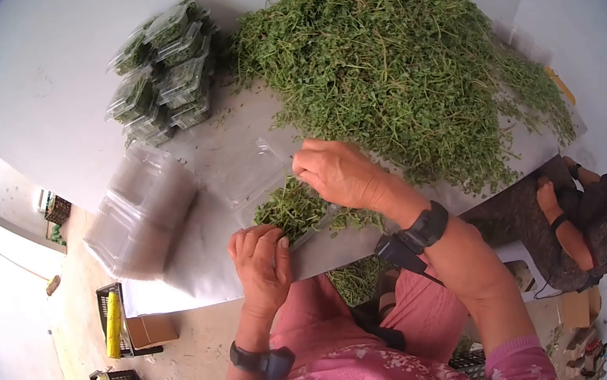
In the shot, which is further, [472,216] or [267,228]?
[472,216]

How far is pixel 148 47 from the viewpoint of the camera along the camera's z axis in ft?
1.420

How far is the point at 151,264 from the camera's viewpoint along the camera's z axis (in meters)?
0.354

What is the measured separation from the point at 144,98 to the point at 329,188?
0.485m

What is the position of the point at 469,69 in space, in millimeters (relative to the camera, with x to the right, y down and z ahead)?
(414, -309, 437)

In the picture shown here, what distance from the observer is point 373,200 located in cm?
26.4

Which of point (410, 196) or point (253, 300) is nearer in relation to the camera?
point (410, 196)

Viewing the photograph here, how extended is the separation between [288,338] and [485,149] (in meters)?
0.552

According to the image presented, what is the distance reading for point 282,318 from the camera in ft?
1.635

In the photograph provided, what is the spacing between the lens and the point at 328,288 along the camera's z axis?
54.6cm

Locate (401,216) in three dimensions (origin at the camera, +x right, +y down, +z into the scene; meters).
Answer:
(0.112, 0.030, 0.256)

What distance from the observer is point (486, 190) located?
359mm

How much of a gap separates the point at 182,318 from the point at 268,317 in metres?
1.186

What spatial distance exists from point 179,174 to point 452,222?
42.5 centimetres

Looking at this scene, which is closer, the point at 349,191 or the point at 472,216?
the point at 349,191

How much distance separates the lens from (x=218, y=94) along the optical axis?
23.10 inches

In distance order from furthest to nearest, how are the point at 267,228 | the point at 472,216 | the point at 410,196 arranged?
the point at 472,216 > the point at 267,228 > the point at 410,196

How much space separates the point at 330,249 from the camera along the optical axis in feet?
1.237

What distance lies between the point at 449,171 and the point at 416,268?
210 mm

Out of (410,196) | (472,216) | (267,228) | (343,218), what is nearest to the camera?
(410,196)

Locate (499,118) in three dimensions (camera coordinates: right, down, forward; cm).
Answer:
(48.0, -18.2, 42.2)

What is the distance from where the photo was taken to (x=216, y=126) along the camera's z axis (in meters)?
0.537

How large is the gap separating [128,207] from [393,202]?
40.3 cm
